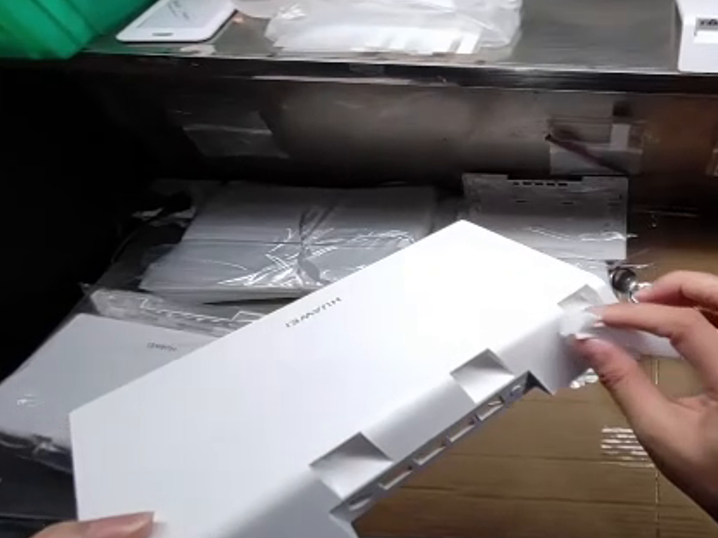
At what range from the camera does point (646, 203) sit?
2.138ft

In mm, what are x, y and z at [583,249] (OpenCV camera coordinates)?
(260, -26, 632)

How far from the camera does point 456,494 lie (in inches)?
21.57

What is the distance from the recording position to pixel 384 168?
2.617 feet

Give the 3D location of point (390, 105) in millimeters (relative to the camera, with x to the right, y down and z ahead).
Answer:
(38, -334, 861)

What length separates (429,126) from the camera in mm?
816

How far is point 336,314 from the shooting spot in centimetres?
32.6

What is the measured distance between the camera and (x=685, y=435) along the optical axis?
0.200 metres

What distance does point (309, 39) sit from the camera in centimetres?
42.3

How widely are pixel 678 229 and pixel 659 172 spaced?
11.6cm

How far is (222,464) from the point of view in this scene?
263mm

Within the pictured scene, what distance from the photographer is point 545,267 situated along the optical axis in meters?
0.281

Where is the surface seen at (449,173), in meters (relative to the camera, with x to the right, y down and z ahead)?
(0.111, -0.171, 0.749)
